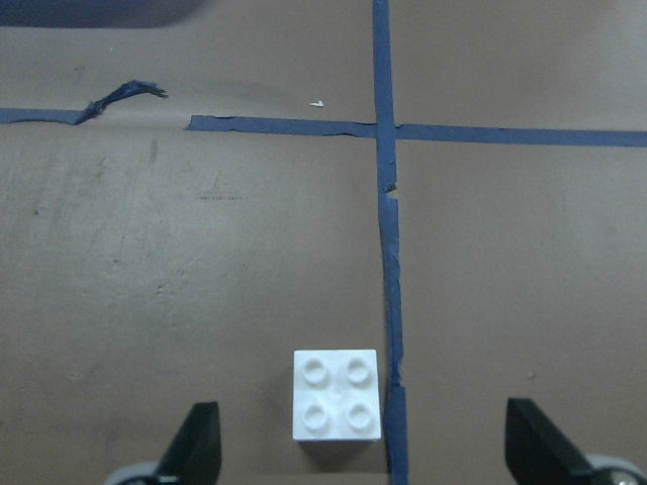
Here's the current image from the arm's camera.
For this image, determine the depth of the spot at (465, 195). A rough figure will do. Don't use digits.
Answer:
two hundred thirty-six millimetres
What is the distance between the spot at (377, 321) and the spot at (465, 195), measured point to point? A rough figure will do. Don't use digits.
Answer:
eighty-one millimetres
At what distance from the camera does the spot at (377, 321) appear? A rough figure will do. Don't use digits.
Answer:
two hundred seven millimetres
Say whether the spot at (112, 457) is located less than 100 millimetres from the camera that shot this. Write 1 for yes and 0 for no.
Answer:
0
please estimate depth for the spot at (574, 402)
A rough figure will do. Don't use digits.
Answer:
one hundred ninety-five millimetres
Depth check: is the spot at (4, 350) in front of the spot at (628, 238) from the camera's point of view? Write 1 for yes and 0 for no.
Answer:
1
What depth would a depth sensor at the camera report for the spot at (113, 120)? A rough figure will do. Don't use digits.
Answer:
two hundred fifty millimetres
